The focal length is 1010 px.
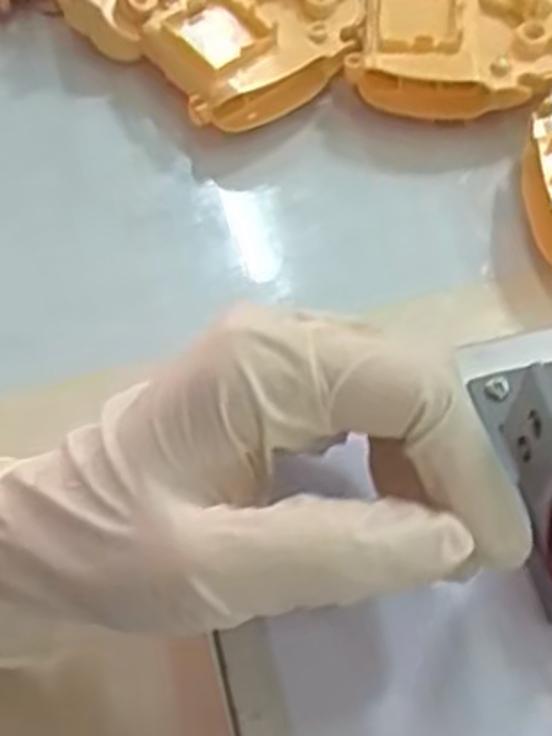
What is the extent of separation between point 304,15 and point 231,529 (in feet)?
0.980

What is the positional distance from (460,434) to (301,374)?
0.034 meters

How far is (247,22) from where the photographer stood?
0.436 m

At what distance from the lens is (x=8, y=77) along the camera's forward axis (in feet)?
1.495

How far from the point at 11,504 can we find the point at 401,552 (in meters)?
0.101

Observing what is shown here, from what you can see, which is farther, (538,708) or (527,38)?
(527,38)

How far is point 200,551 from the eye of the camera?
8.03 inches

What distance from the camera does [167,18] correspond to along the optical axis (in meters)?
0.438

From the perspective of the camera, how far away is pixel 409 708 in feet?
0.823

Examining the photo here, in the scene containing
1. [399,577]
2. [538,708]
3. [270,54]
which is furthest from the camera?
[270,54]

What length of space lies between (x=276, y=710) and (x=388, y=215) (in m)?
0.256

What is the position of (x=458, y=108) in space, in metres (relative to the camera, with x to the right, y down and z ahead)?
(0.076, -0.109, 0.437)

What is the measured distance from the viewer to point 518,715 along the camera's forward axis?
0.824 ft

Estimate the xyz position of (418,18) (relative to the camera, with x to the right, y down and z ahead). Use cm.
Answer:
(6.2, -15.2, 45.2)

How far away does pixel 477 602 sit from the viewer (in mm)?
265

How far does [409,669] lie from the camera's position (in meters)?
0.256

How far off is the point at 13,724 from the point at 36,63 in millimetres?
296

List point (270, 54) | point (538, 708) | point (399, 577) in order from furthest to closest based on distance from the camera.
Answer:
point (270, 54)
point (538, 708)
point (399, 577)

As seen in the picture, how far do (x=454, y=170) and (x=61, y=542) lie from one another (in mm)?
274

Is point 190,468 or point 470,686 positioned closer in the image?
point 190,468

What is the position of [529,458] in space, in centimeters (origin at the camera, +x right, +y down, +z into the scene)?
(5.3, 1.9, 21.8)

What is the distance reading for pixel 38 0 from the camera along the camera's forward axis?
1.562 feet

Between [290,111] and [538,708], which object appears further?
[290,111]
